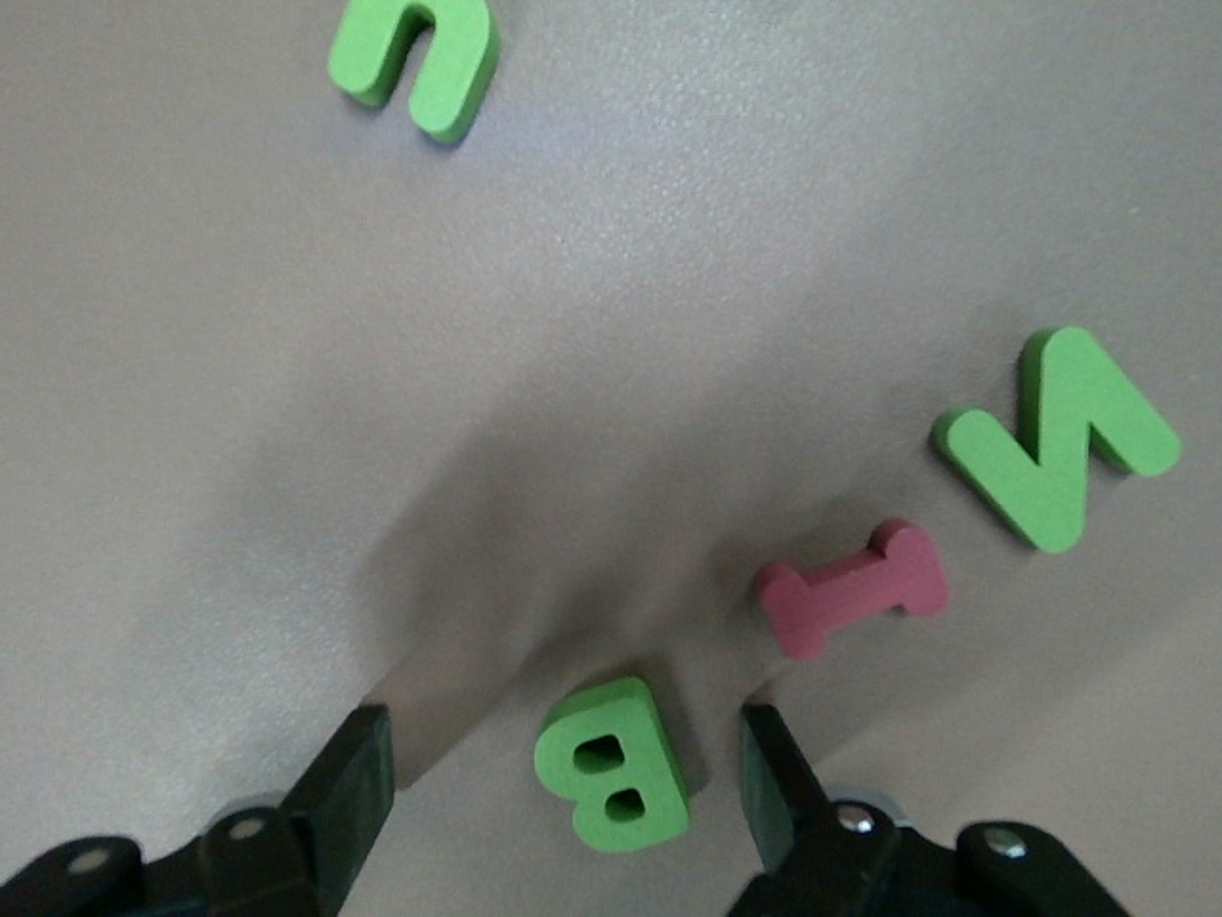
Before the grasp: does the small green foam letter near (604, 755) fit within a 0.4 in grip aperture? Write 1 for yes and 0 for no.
0

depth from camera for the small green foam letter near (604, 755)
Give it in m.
0.145 m

